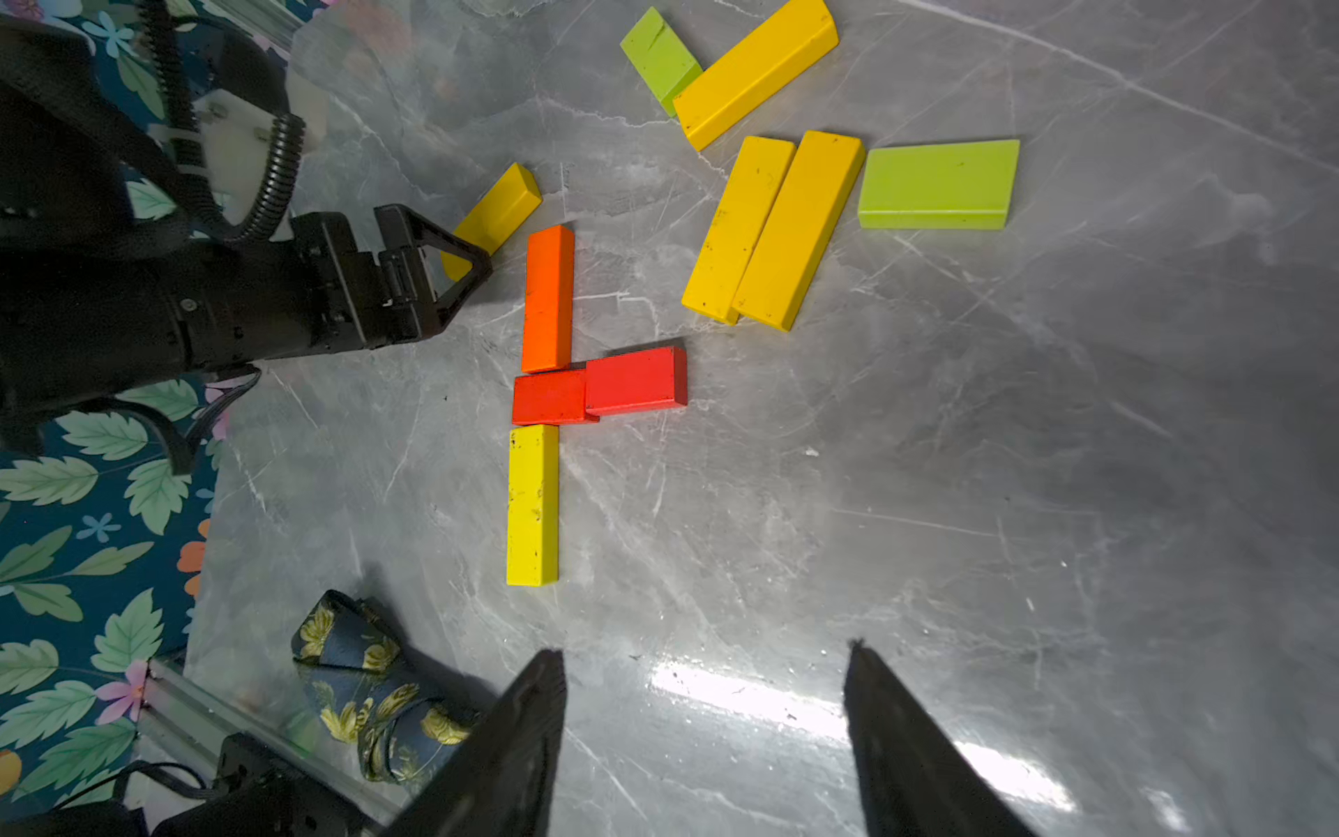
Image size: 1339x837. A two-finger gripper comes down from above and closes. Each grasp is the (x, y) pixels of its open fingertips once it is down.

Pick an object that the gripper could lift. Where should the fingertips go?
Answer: [[394, 774], [416, 644]]

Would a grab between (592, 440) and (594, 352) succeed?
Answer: Yes

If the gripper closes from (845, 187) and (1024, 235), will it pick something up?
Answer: No

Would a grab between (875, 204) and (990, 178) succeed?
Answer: No

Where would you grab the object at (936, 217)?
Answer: [[922, 252], [946, 132]]

